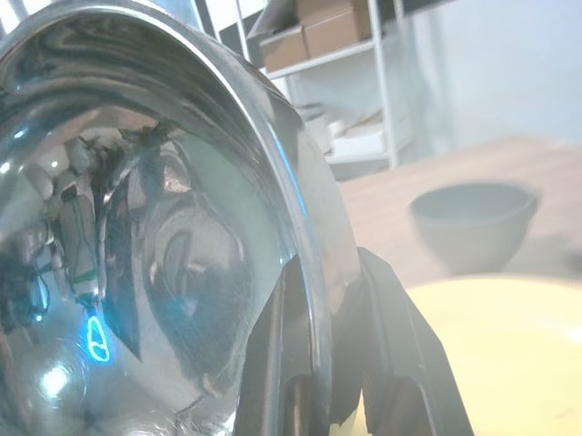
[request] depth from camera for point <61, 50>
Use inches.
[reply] 3.9 inches
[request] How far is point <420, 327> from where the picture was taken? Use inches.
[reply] 2.7 inches
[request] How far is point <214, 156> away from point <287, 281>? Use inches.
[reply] 2.4 inches
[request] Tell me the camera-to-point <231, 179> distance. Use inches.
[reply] 4.7 inches
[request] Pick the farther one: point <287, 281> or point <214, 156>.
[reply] Point <214, 156>
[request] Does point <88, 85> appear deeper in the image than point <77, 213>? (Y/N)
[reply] N
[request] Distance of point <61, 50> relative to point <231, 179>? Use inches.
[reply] 2.3 inches
